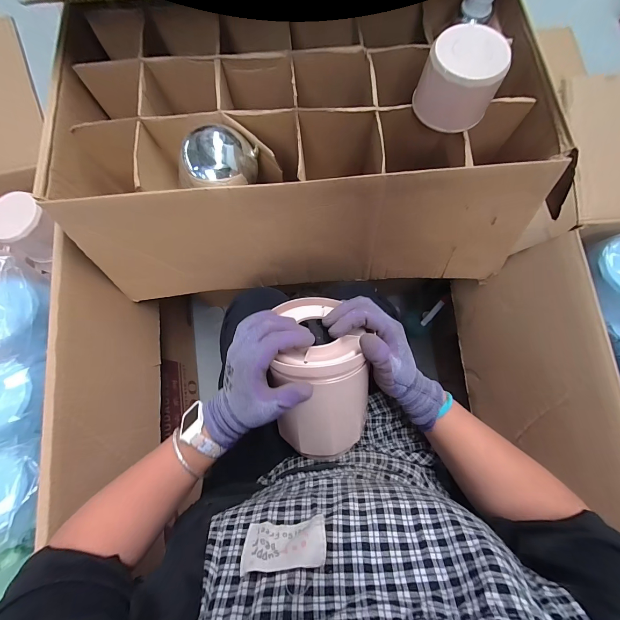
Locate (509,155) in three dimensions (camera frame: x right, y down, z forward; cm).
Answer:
(32.8, -25.5, 49.4)

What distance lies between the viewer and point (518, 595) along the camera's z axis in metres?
0.17

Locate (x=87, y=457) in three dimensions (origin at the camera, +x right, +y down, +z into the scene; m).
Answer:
(-0.317, 0.210, 0.427)

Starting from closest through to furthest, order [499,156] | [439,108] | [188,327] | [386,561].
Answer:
[386,561]
[439,108]
[499,156]
[188,327]

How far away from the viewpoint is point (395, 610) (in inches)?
7.30

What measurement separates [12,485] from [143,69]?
602mm

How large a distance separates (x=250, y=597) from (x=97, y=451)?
0.37m

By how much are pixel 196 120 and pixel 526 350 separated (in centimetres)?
61.1

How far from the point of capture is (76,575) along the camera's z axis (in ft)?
0.92

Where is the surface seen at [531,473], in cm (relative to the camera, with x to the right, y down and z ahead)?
(24.4, 18.0, 33.0)

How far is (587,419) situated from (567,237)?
0.836 ft

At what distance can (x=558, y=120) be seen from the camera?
1.279ft

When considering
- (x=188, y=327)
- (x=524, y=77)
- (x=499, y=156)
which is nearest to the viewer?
(x=524, y=77)

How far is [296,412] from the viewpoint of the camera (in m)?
0.35

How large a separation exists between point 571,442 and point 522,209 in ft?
1.08

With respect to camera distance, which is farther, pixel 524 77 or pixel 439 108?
pixel 524 77

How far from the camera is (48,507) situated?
1.185ft

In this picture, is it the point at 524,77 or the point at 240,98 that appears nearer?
the point at 524,77

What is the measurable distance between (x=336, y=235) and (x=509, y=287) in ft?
1.00

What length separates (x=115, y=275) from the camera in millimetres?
522

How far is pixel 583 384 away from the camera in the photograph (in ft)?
1.34

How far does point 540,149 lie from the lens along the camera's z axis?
43.3 cm

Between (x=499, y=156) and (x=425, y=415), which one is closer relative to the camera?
(x=425, y=415)
